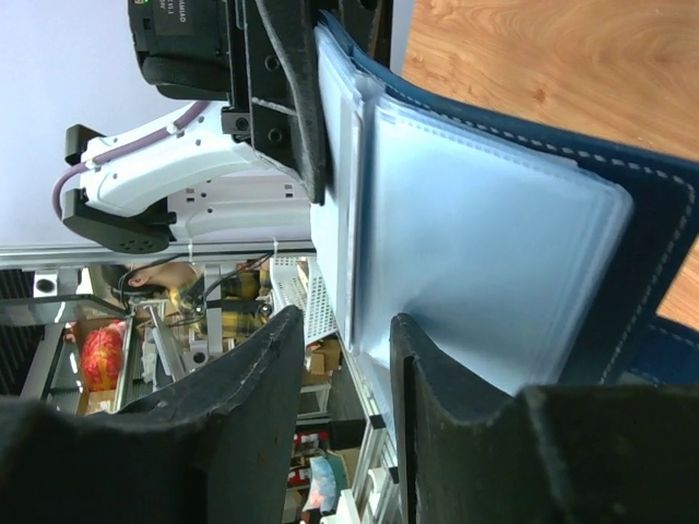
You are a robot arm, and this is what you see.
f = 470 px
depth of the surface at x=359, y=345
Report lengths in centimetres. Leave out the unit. 16
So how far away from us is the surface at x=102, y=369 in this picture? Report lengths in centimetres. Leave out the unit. 408
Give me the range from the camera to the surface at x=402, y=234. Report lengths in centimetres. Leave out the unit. 13
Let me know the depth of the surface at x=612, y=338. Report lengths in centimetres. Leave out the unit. 10
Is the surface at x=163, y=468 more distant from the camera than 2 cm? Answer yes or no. yes
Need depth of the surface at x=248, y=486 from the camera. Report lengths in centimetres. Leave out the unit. 8
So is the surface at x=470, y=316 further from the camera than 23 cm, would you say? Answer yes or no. no
